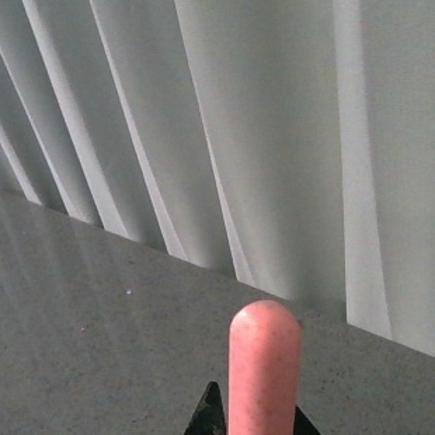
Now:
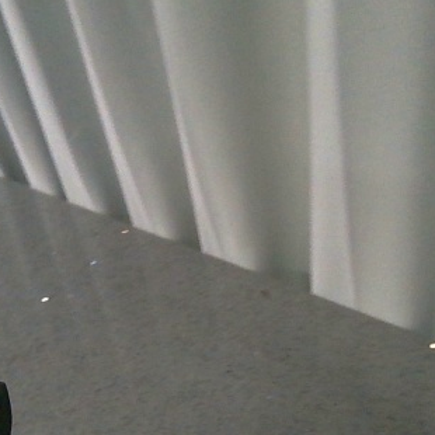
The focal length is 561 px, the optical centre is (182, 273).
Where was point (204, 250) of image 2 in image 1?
[238, 278]
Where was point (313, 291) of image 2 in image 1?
[348, 320]
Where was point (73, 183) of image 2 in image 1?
[108, 210]
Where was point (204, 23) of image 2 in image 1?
[234, 60]
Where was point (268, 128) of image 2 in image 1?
[300, 159]
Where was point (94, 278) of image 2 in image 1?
[130, 307]
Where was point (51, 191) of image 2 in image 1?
[87, 219]
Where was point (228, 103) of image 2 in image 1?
[259, 136]
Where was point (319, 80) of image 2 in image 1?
[348, 116]
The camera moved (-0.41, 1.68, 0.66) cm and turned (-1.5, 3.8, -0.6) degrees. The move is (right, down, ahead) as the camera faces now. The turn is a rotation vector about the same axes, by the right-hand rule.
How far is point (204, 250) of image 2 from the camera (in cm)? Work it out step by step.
Same point in image 1: (238, 278)
Lens distortion: small
Without the rotation = (238, 278) rotated by (1.5, -3.8, 0.6) degrees = (201, 264)
Disparity in y = 264 − 250 = 14 px
Pixels from centre = 264 − 273 = -9 px
Depth = (focal length × move down − pixels from centre × move ahead) ÷ disparity = (561 × 1.68 − (-9) × 0.66) ÷ 14 = (942.48 − (-5.94)) ÷ 14 = 948.42 ÷ 14 = 67.7 cm
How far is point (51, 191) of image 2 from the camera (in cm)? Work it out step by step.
Same point in image 1: (87, 219)
Lens distortion: small
Without the rotation = (87, 219) rotated by (1.5, -3.8, 0.6) degrees = (49, 202)
Disparity in y = 202 − 191 = 11 px
Pixels from centre = 202 − 273 = -71 px
Depth = (focal length × move down − pixels from centre × move ahead) ÷ disparity = (561 × 1.68 − (-71) × 0.66) ÷ 11 = (942.48 − (-46.86)) ÷ 11 = 989.34 ÷ 11 = 89.9 cm
